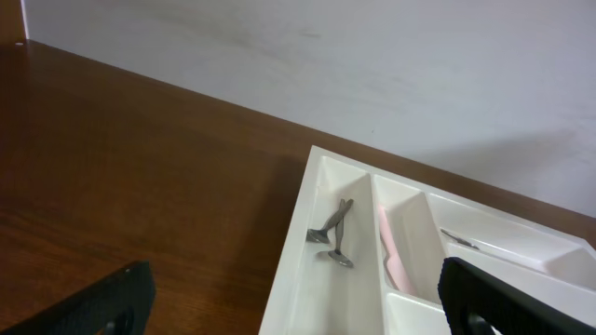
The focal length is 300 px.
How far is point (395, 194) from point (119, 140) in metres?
0.389

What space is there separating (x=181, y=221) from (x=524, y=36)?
61.9cm

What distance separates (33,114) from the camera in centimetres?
39.6

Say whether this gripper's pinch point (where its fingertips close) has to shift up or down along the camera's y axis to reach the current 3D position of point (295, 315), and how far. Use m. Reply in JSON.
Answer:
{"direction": "down", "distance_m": 0.098}

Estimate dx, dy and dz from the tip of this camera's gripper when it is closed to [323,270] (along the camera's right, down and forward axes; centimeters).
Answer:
(2.7, 7.5, 22.7)

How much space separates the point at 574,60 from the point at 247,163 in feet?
1.951

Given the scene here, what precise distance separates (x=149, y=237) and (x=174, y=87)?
390mm

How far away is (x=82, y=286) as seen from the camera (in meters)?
0.235

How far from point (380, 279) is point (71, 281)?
0.256m

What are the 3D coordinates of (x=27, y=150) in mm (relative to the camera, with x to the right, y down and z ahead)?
(-307, -20, 338)

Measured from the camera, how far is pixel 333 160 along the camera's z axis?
1.408 feet

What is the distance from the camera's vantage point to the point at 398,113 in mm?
599

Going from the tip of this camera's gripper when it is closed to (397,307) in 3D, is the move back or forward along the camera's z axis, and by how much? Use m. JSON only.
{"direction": "forward", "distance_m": 0.168}

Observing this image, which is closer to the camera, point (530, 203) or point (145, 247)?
point (145, 247)

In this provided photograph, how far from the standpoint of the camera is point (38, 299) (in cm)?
21.9

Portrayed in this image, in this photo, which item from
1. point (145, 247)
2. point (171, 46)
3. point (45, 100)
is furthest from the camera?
point (171, 46)

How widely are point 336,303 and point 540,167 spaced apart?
1.947ft

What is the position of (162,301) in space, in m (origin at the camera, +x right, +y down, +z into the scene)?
(-0.111, 0.109, 0.244)

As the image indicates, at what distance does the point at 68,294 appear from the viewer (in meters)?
0.227

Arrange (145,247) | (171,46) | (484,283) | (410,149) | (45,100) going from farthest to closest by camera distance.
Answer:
(410,149) > (171,46) > (45,100) > (145,247) > (484,283)

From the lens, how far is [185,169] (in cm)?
39.2

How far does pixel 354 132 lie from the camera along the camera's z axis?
626 millimetres

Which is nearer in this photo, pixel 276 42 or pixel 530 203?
pixel 276 42

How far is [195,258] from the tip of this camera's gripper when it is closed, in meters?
0.221

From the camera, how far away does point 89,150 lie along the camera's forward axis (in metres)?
0.369

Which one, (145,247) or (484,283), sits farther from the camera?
(145,247)

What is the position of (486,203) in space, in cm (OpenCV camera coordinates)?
(35.8, 6.7, 57.3)
